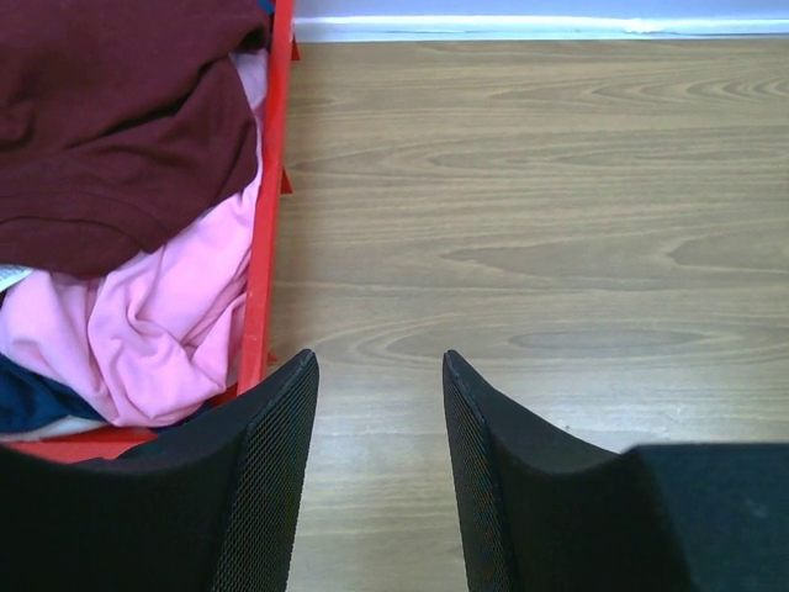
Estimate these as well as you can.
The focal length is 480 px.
The arm's lateral step to align the jaws with the cloth at x=127, y=123 is 0.163 m left.
Seen from the camera, the cloth at x=127, y=123 lies at a depth of 0.300 m.
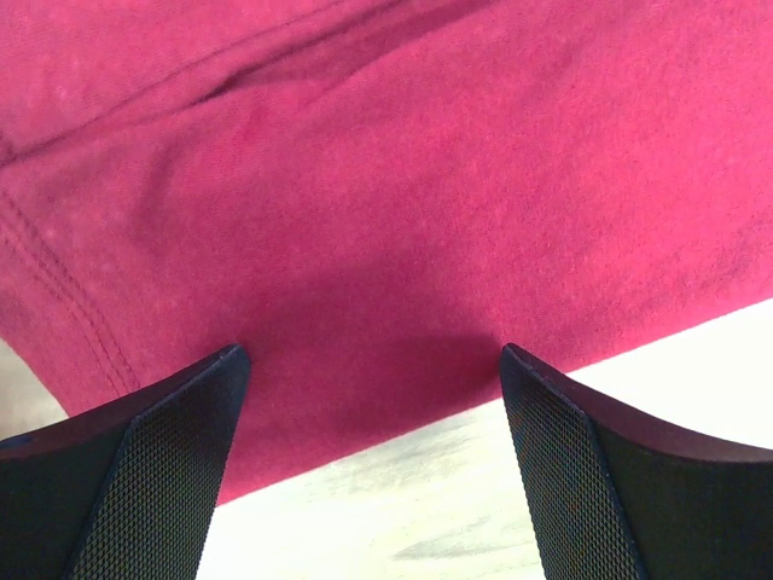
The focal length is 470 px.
The arm's lateral step to align the jaws with the cloth at x=371, y=192 is 0.001 m right.
Seen from the camera, the cloth at x=371, y=192 lies at a depth of 0.138 m.
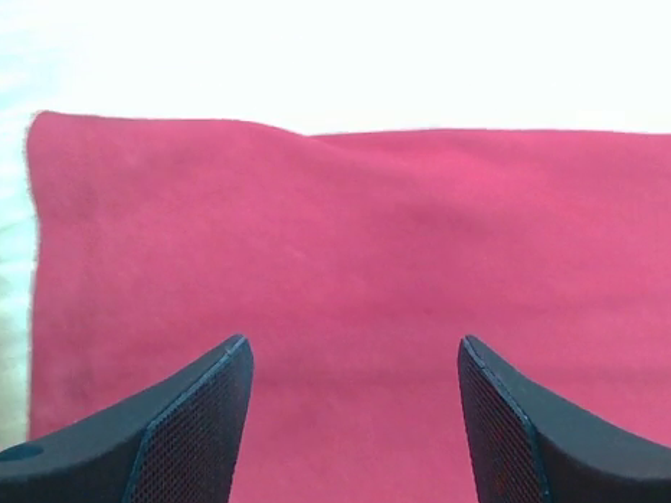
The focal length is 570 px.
The arm's lateral step to align the jaws with the cloth at x=648, y=271 is 0.140 m right.
Seen from the camera, the cloth at x=648, y=271 lies at a depth of 0.273 m.
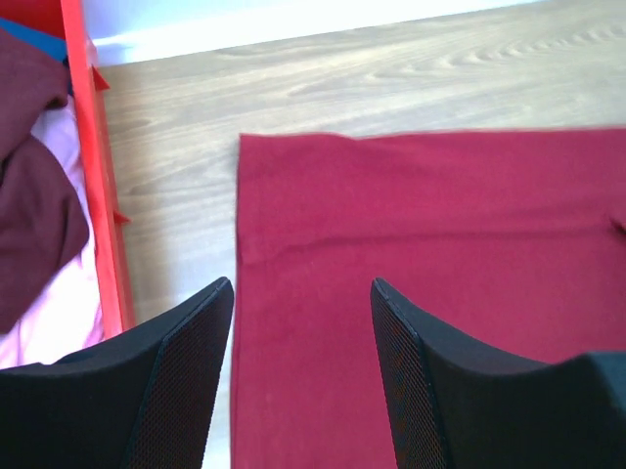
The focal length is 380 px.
The arm's lateral step to align the jaws with the cloth at x=494, y=229 is 0.192 m right.
Seen from the camera, the cloth at x=494, y=229 lies at a depth of 0.396 m.
